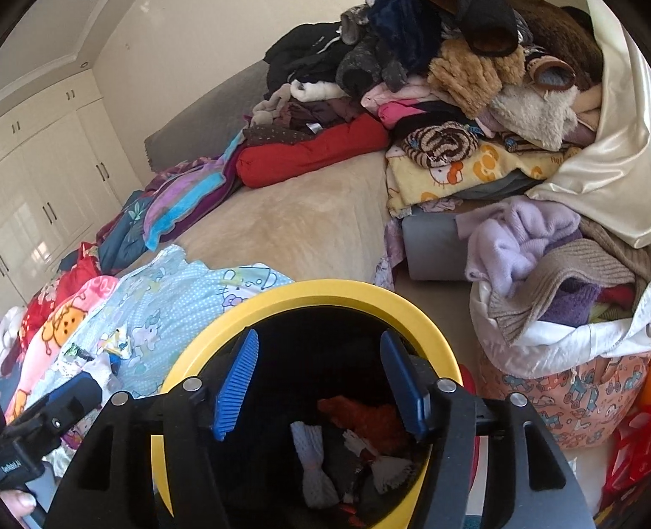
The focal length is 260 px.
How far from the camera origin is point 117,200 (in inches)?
86.82

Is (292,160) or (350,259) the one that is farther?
(292,160)

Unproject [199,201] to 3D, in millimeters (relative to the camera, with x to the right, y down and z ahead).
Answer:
(-424, -215, 789)

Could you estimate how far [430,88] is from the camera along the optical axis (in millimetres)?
552

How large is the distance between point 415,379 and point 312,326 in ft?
0.681

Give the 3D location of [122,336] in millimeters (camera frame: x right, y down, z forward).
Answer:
(-364, 127, 350)

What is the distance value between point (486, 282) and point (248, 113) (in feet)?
5.053

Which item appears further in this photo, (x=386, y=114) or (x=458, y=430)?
(x=386, y=114)

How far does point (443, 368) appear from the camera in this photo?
0.154 meters

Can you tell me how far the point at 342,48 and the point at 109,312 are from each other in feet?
3.429

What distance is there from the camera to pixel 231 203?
812mm

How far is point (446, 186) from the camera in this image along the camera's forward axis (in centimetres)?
63.6

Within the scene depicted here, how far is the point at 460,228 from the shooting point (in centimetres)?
62.6

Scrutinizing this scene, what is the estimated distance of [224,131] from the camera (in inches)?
57.47

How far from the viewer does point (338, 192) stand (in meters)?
0.598

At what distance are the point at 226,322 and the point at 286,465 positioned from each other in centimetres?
24.1

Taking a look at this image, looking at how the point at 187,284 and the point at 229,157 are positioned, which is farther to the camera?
the point at 229,157

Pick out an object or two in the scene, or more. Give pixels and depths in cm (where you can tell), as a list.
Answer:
- full laundry bag (568, 330)
- beige blanket (300, 220): 51.1 cm
- orange wrapper (364, 419): 31.7 cm
